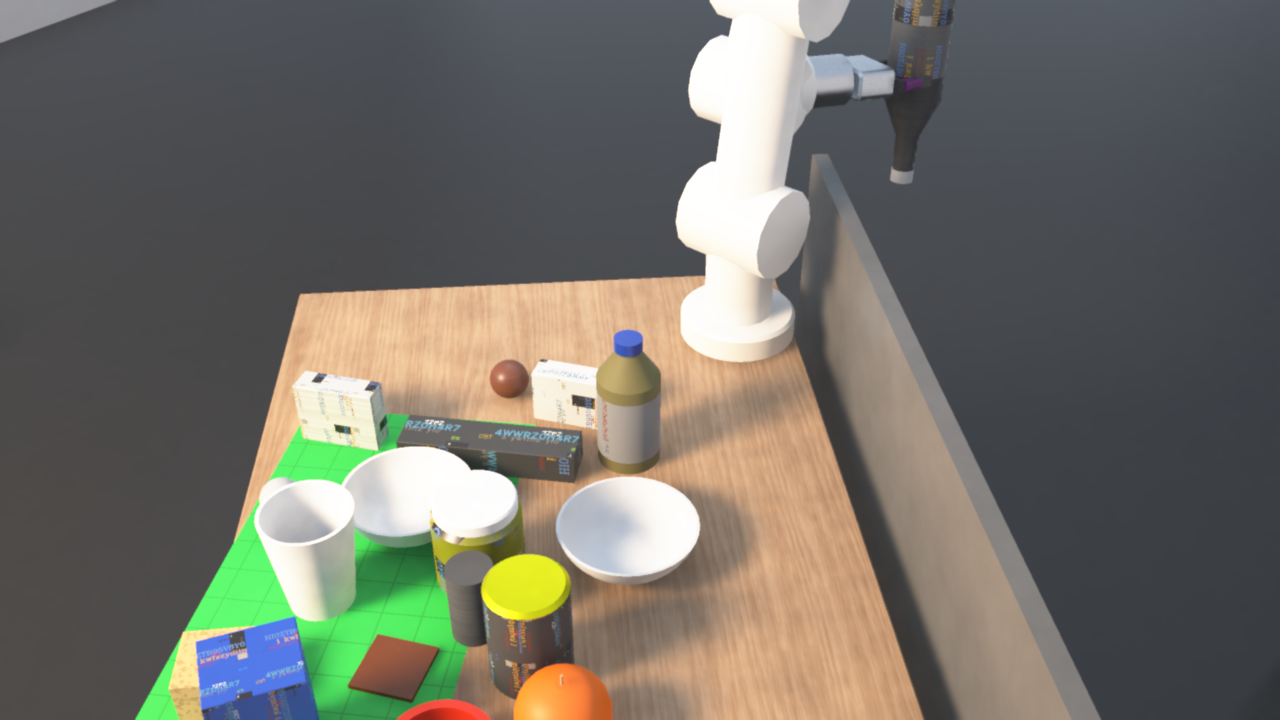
In this picture, how far from the camera is pixel <913, 458>? Round it. Don't use digits.
Answer:
One hundred fifteen centimetres.
Who's closer to the camera, the box near <565, 393> or the cylinder near <467, 596>?
Answer:
The cylinder.
For the bowl near <399, 493> and pixel <457, 563>, whose distance to the camera is larger?
Answer:
The bowl near <399, 493>.
Checking: how far is the bowl near <399, 493> from pixel <656, 361>? Round it. Don't use digits.
Answer:
Thirty-six centimetres.
The bottle near <910, 61> — depth? Round it. Don't use digits.
Answer:
One hundred fifty-five centimetres.
the depth at pixel <716, 351>? Round it. Don't use digits.
Answer:
One hundred forty-four centimetres.
